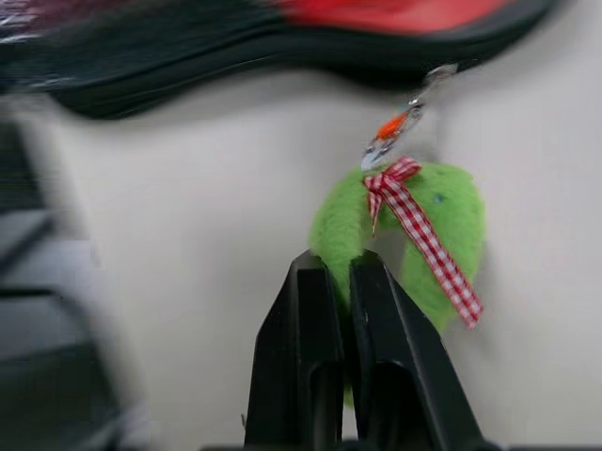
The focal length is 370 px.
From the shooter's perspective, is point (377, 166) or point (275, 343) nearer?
point (275, 343)

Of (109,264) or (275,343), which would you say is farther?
(109,264)

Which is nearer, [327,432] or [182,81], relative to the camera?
[327,432]

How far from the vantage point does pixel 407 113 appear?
0.12 meters

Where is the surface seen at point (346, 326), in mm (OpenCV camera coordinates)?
(10, 21, 75)

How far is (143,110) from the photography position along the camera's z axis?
0.13 meters

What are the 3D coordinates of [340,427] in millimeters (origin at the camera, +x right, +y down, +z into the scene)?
(8, 37, 67)

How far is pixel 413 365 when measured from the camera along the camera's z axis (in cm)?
6.0

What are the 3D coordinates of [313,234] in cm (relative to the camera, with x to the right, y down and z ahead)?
(0.4, 0.2, 9.4)

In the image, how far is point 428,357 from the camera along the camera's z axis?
6.4cm

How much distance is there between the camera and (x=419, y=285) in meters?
0.10

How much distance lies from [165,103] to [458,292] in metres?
0.12

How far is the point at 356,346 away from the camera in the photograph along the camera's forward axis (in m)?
0.07

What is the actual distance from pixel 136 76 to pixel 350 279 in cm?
10.5

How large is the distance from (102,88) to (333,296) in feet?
0.36

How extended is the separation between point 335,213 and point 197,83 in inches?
3.16

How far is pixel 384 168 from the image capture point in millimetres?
107

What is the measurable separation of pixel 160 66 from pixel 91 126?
0.03m

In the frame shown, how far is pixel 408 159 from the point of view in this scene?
100 mm

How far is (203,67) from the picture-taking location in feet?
0.43
